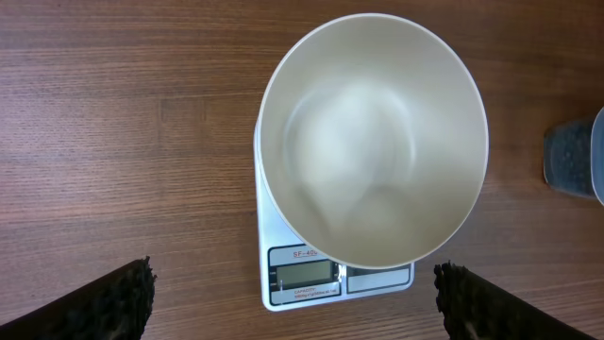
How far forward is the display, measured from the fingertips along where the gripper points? Approx. 138mm
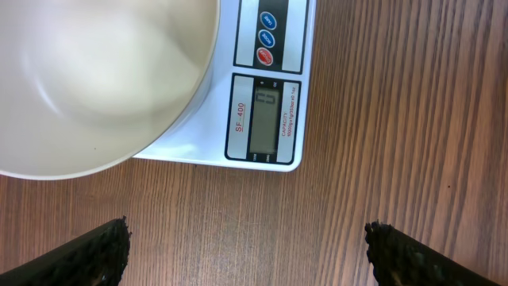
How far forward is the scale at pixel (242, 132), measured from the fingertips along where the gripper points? Approx. 115mm
